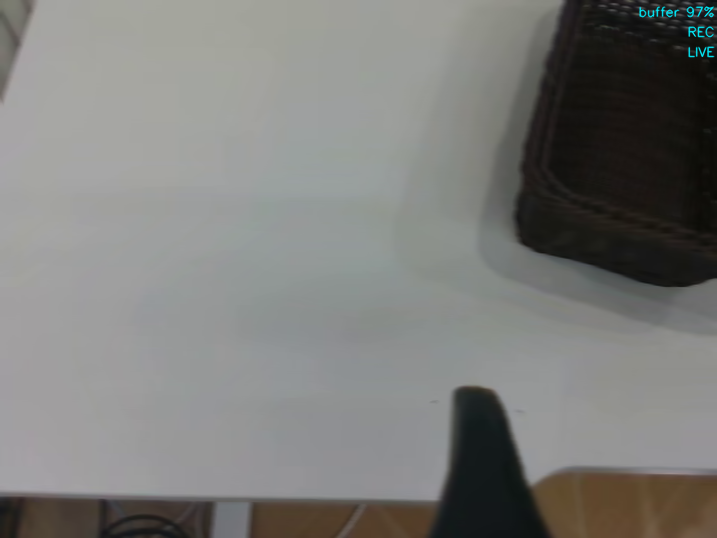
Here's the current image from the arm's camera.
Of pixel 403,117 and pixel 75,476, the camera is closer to pixel 75,476.
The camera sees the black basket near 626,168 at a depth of fifty-five centimetres.
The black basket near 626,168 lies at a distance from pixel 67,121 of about forty-six centimetres.
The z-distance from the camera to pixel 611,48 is sixty-one centimetres.
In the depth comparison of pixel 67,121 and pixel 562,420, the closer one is pixel 562,420.
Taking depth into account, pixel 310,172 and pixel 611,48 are twenty-nine centimetres apart.
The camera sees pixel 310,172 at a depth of fifty-six centimetres.
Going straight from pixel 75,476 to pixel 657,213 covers forty-six centimetres.
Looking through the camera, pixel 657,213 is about fifty-four centimetres away.
